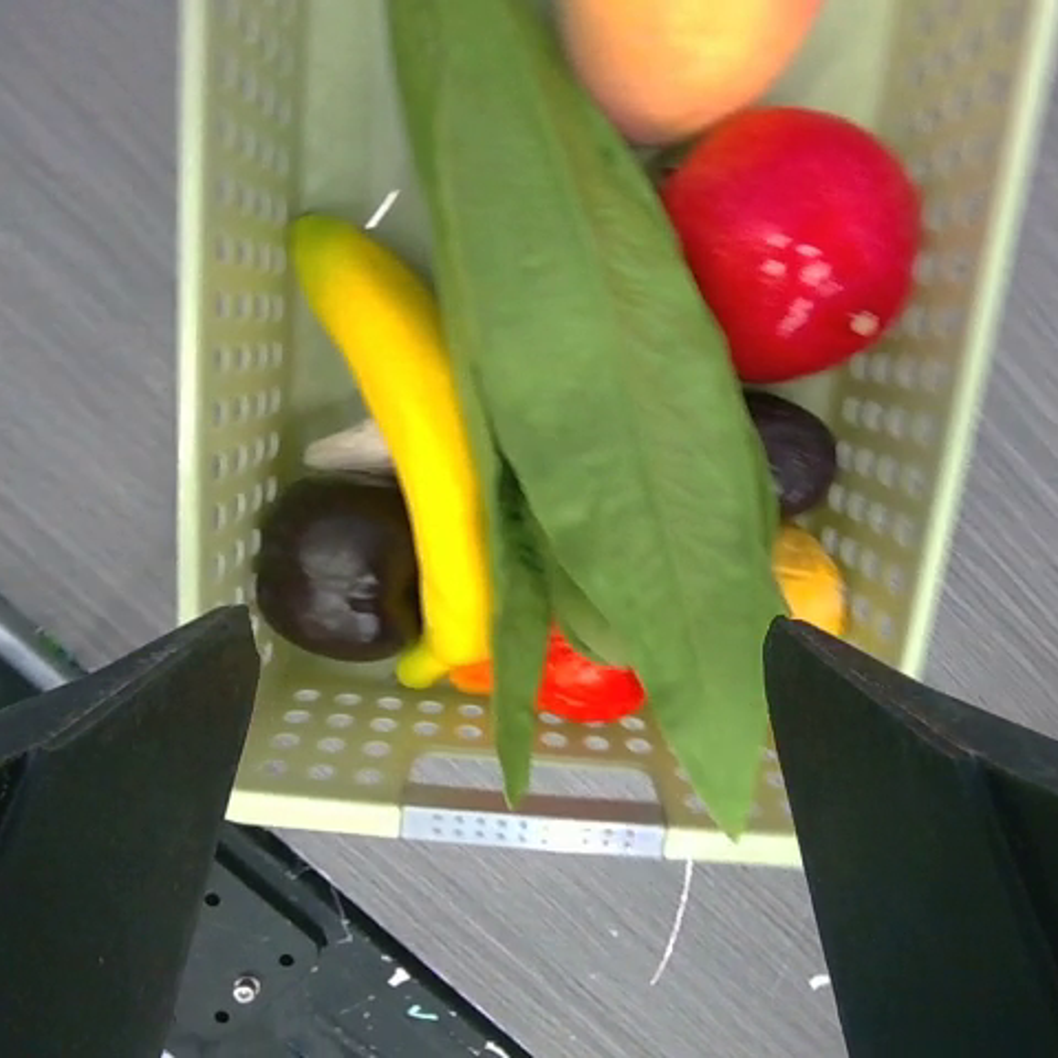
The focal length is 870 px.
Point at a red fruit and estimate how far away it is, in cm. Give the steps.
Pixel: (796, 214)
Opposite edges: (750, 111), (858, 350)
Apparent size = √((858 − 750)² + (350 − 111)²) = 262 px
True size ≈ 7.2 cm
Distance from the camera = focal length × true size / apparent size = 870 × 7.2 / 262 = 23.9 cm
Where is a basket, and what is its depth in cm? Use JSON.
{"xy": [292, 126], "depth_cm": 26.9}
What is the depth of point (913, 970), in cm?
9.4
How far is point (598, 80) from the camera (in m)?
0.238
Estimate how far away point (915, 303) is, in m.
0.250
